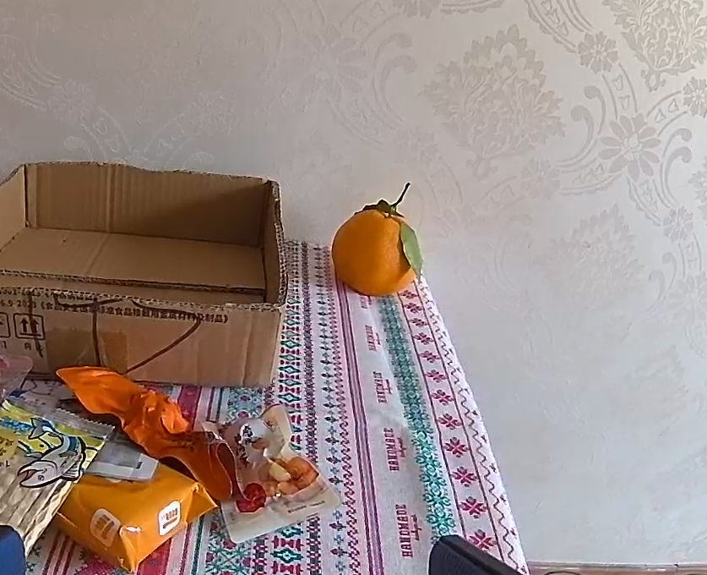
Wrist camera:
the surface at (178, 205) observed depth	59.9 centimetres
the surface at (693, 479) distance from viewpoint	91.4 centimetres
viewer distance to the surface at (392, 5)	58.1 centimetres
